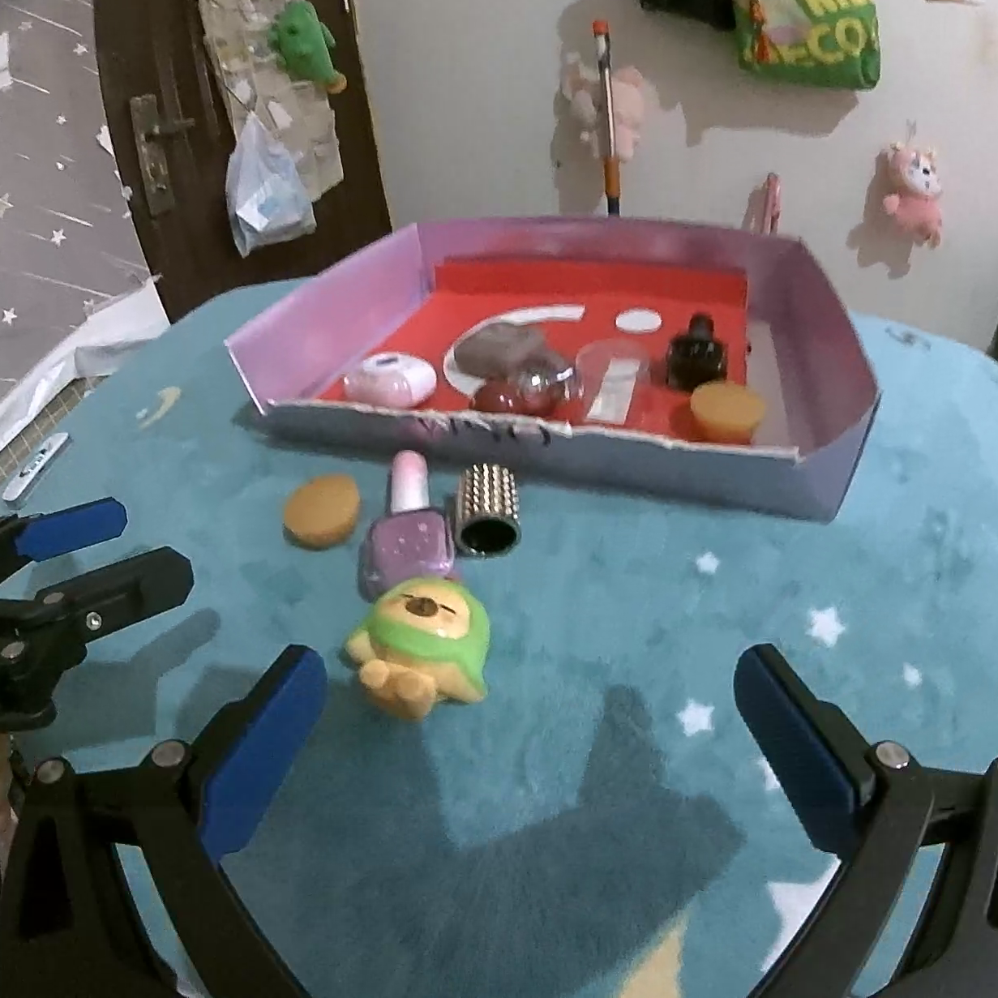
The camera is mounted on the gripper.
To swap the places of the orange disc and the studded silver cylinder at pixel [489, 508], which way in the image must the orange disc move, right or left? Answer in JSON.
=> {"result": "right"}
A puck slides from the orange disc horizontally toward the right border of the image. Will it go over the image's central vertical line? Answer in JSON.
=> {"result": "yes"}
